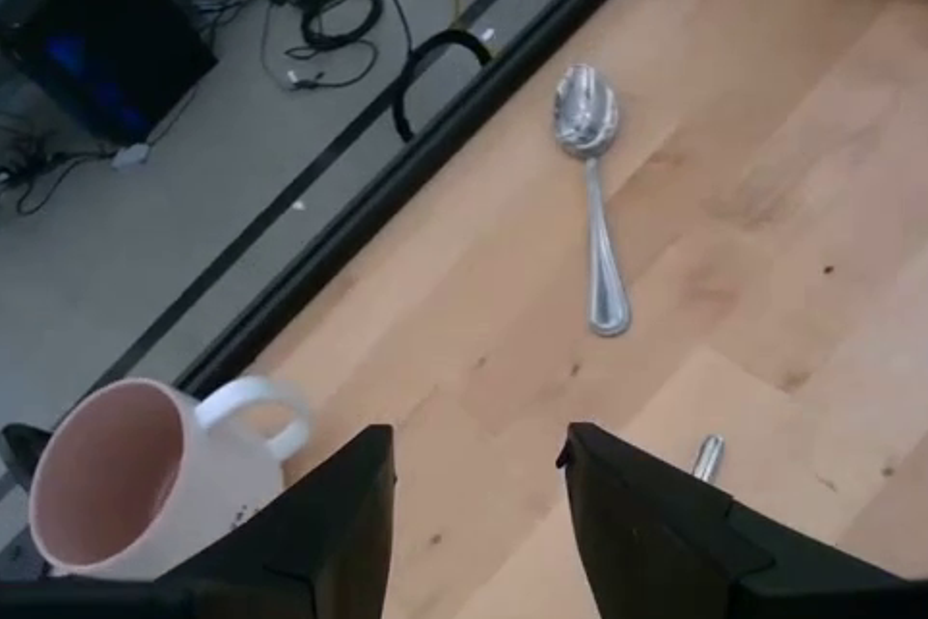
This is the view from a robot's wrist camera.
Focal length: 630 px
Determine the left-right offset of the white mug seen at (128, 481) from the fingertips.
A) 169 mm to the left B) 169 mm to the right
A) 169 mm to the left
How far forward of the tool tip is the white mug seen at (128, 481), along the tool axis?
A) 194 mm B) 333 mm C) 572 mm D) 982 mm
A) 194 mm
